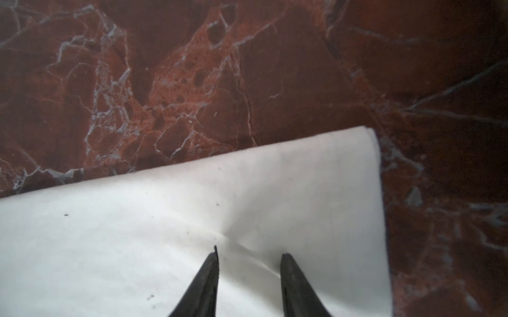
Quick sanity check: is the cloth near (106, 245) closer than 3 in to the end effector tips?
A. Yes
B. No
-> B. No
